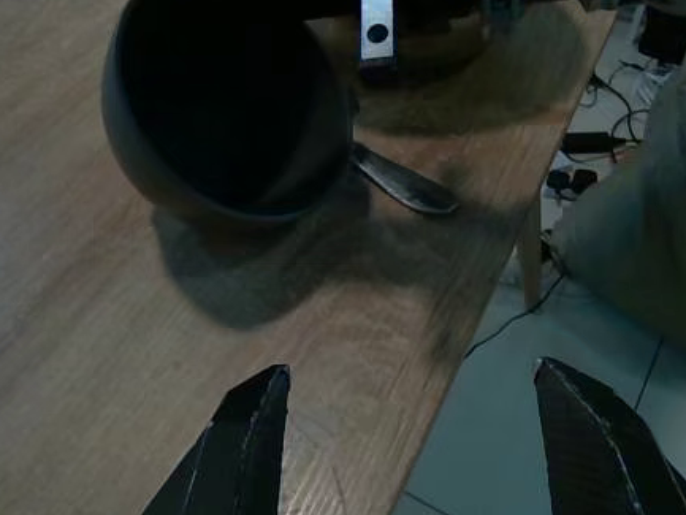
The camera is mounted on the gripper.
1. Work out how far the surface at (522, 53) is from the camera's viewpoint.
That's 33.0 cm.
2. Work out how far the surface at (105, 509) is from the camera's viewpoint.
That's 19.0 cm.
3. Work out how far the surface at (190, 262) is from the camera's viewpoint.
That's 25.4 cm.
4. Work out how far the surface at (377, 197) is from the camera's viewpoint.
That's 27.1 cm.
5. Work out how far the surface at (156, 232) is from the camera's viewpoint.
That's 26.7 cm.
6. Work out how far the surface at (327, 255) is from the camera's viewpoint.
That's 25.3 cm.
